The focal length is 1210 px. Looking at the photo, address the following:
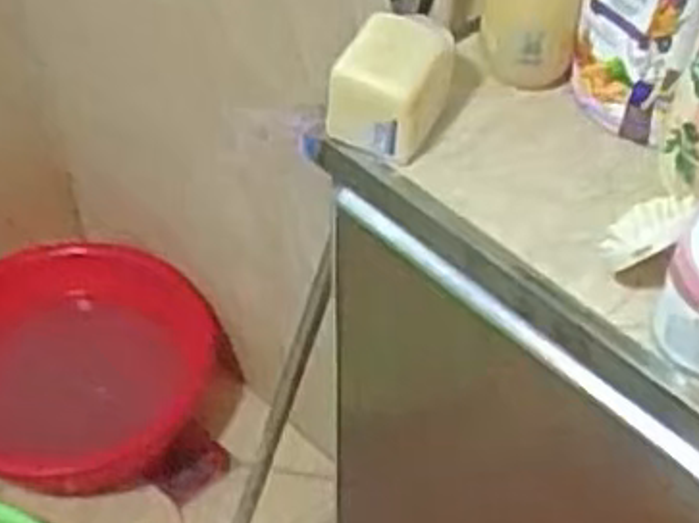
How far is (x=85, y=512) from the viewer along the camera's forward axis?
1.546 metres

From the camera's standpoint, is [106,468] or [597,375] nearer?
[597,375]

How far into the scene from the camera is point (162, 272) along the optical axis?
1.688 metres

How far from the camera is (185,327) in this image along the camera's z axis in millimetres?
1673

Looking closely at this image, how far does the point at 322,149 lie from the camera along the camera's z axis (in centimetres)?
80.5

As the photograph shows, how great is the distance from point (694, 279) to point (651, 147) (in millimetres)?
178

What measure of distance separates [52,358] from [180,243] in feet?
0.734

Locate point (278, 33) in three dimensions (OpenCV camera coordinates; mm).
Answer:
(-63, -209, 1144)

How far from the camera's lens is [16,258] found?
5.532ft

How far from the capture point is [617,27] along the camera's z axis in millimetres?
758

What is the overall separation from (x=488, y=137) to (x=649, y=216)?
17.0 centimetres

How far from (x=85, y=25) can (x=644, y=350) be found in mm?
1034

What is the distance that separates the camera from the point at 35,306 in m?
1.661

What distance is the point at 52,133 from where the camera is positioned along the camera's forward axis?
5.437ft

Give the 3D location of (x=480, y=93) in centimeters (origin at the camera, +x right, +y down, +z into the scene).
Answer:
(9.1, -11.5, 83.8)

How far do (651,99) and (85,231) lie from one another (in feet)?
3.570

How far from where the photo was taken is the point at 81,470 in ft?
5.053

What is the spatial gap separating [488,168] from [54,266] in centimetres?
100.2

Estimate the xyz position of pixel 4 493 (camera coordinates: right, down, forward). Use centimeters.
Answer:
(-42.3, 28.8, 152.7)
